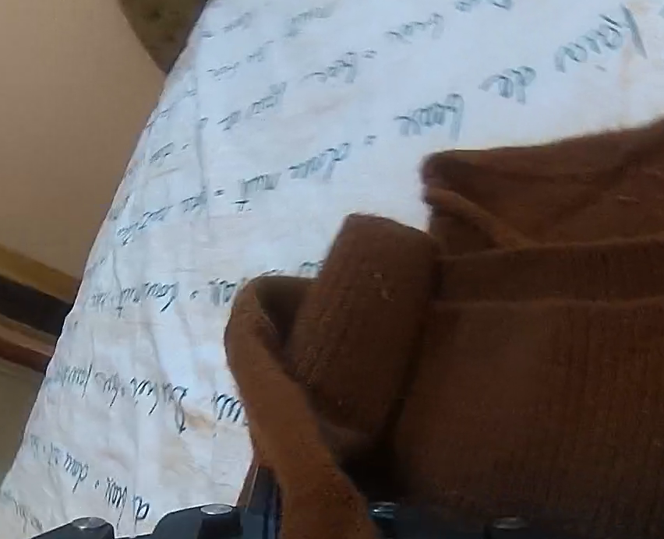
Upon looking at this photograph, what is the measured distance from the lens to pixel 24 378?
3.912 ft

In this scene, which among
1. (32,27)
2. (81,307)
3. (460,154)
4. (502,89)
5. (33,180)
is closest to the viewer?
(460,154)

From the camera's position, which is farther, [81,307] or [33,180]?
[33,180]

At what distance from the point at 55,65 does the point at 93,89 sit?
3.41 inches

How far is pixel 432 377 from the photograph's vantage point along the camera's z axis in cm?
16.8

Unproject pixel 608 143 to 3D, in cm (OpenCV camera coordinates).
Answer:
(8.2, -4.0, 15.8)

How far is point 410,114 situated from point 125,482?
0.260 metres

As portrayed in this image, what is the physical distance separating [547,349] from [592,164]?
6.0 cm

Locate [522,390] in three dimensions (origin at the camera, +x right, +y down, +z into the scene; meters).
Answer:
(0.050, 0.030, 0.144)

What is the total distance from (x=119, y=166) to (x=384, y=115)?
88.6 cm

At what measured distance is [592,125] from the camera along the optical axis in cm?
17.7

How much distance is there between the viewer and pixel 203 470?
0.853 feet

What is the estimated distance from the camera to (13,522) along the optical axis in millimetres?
446

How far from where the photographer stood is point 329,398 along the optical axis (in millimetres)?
144

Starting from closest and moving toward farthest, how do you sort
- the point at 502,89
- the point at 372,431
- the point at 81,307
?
1. the point at 372,431
2. the point at 502,89
3. the point at 81,307

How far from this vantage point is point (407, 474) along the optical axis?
157mm

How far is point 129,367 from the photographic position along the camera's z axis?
370mm

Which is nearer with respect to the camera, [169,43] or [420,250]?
[420,250]

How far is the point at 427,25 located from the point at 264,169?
12.9cm

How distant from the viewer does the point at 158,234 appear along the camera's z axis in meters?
0.421

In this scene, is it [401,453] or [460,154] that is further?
[460,154]

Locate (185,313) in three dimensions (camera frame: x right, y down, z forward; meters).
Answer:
(-0.087, 0.025, 0.340)

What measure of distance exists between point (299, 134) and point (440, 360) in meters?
0.200
